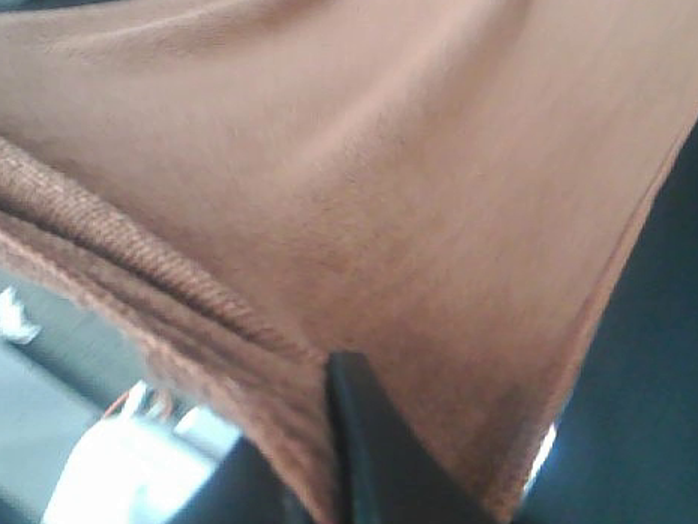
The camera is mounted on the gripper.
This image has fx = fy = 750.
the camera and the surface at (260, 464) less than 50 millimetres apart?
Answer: no
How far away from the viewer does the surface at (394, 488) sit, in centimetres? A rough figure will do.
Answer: Looks like 8 centimetres.
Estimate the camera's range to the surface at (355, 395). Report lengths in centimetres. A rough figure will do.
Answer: Somewhere near 10 centimetres.
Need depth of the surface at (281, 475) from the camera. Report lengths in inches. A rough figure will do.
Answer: I'd estimate 3 inches.
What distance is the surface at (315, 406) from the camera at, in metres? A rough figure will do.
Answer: Close to 0.10 metres.
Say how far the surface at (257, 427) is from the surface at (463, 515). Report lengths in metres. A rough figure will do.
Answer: I'd say 0.03 metres.
